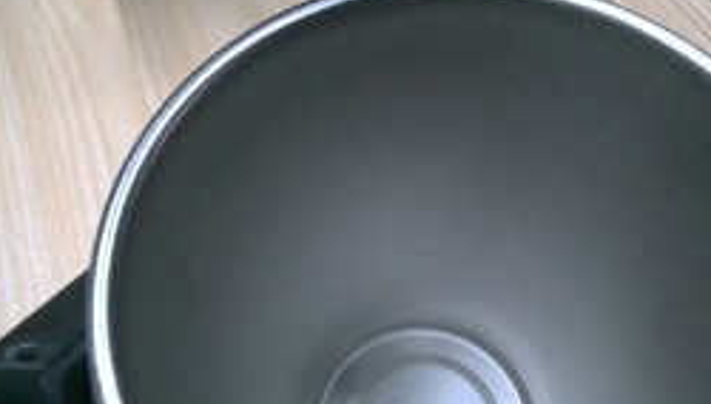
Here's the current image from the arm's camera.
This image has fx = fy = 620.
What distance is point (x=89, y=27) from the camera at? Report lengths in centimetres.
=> 24.3
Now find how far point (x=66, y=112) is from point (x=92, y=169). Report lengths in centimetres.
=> 2.7
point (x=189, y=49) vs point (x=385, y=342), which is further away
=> point (x=189, y=49)
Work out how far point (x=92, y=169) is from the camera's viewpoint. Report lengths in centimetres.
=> 21.0
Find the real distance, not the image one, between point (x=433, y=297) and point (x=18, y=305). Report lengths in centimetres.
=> 12.9
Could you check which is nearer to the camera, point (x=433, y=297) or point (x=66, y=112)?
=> point (x=433, y=297)
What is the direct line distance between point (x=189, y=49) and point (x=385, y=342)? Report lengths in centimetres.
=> 15.5
